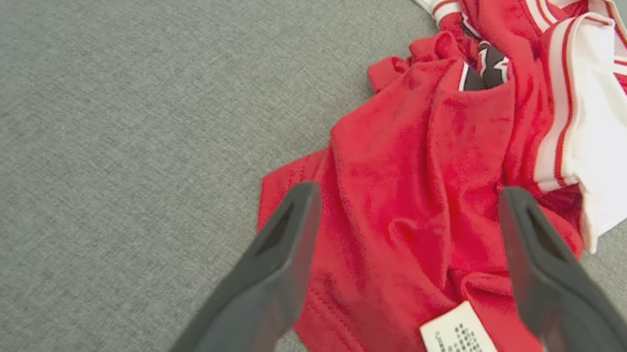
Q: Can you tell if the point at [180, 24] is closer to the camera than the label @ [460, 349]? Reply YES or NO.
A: NO
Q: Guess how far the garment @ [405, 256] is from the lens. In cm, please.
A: Around 15.6 cm.
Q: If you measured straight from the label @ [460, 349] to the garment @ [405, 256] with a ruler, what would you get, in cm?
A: Around 3.6 cm.
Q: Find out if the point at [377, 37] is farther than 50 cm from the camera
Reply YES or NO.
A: NO
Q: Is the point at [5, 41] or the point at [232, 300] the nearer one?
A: The point at [232, 300] is nearer the lens.
